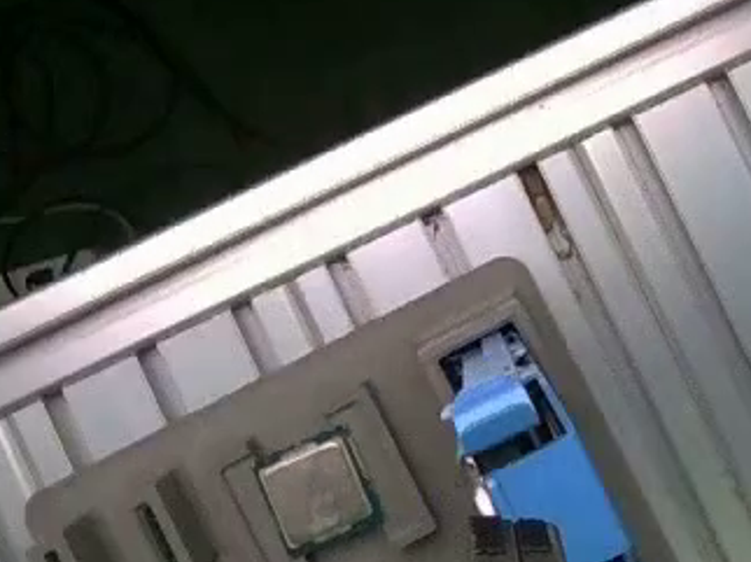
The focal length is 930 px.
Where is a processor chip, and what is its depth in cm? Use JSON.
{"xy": [323, 504], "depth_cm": 32.4}
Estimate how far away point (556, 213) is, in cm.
35.5
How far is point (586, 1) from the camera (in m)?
1.196
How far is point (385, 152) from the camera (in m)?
0.349
